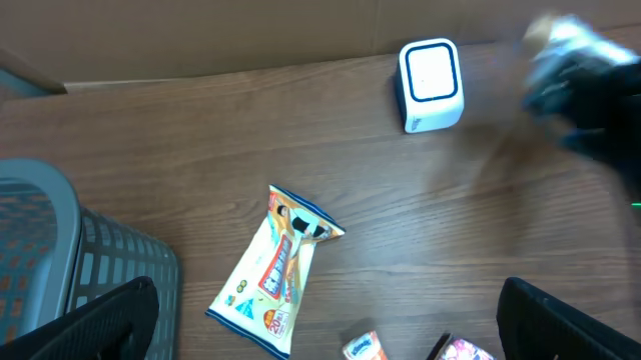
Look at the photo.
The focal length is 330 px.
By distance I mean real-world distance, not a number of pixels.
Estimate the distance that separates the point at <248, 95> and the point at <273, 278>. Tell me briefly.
Straight line: 335 millimetres.
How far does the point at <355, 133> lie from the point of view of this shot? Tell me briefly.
Roughly 563 millimetres from the viewpoint.
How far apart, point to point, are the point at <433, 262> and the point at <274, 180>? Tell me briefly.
Estimated: 283 millimetres.
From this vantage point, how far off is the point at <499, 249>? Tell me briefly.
Somewhere near 487 millimetres.
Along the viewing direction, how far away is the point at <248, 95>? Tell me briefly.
Close to 604 millimetres.
